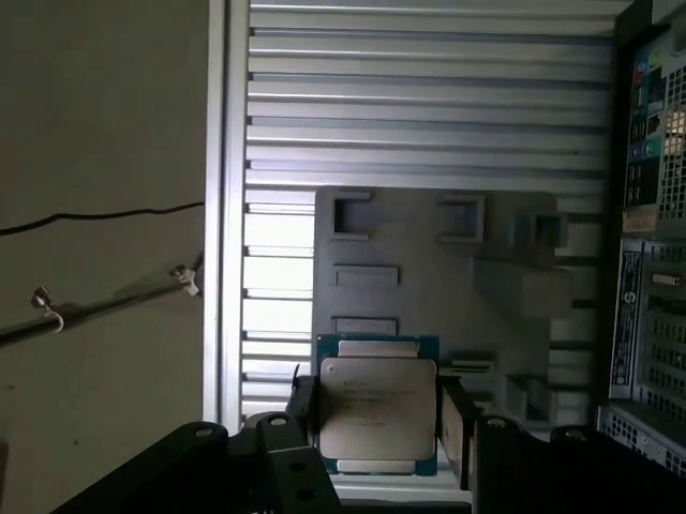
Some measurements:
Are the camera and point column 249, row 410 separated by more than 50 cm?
No.
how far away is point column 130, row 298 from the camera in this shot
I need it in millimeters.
Depth: 644 mm.
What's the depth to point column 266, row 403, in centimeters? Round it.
Its depth is about 40 cm.
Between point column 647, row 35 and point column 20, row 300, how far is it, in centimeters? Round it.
approx 152 cm
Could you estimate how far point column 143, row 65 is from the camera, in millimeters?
Somewhere near 1191 mm.
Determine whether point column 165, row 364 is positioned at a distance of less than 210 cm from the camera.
Yes.
